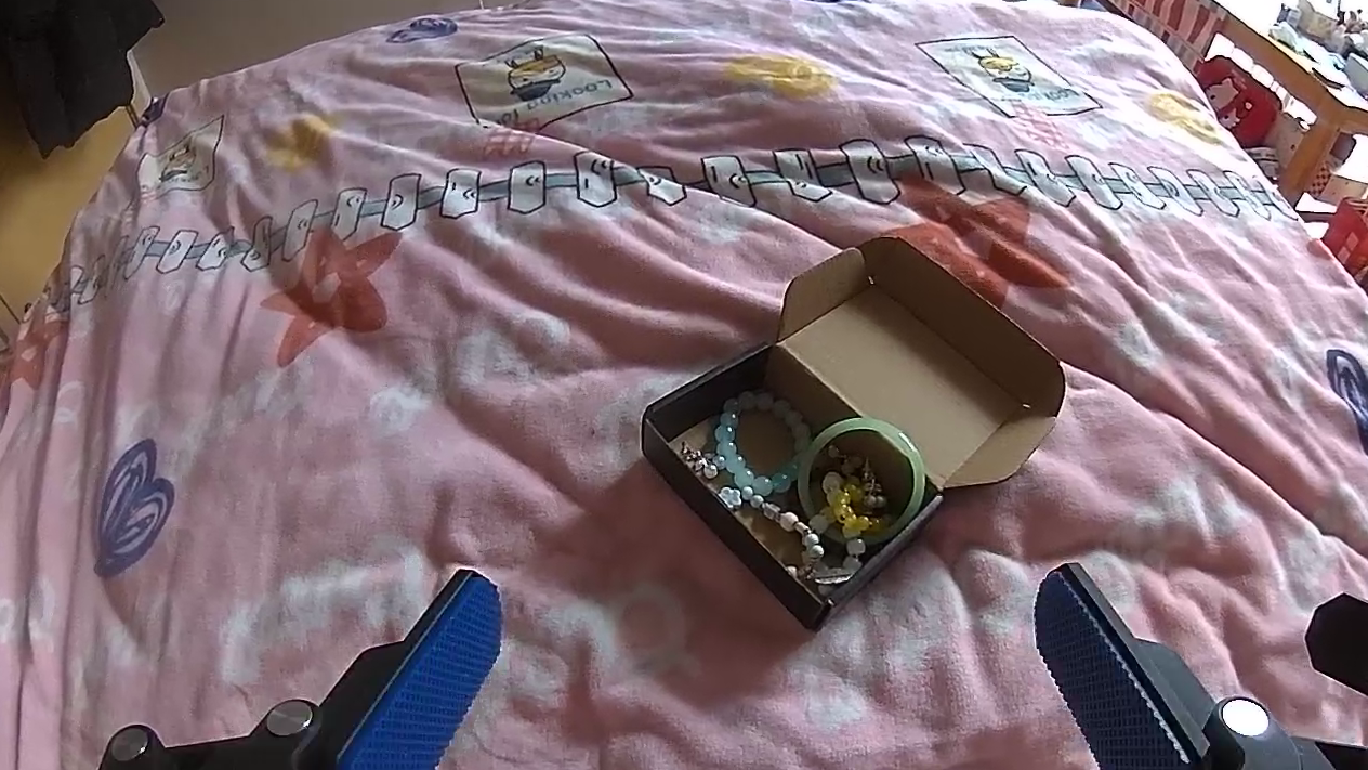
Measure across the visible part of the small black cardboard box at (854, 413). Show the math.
Actual size ≈ 15.1 cm
Edges: (779, 326), (937, 508)
Size in pixels = sqrt((937 - 779)^2 + (508 - 326)^2) = 241 px
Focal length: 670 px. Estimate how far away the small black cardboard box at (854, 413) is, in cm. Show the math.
Depth = focal length * actual size / size in pixels = 670 * 15.1 / 241 = 42.0 cm
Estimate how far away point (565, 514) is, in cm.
37.9
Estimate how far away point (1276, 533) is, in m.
0.375
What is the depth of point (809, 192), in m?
0.539
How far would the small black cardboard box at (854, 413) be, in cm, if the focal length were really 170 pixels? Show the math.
Depth = focal length * actual size / size in pixels = 170 * 15.1 / 241 = 10.7 cm
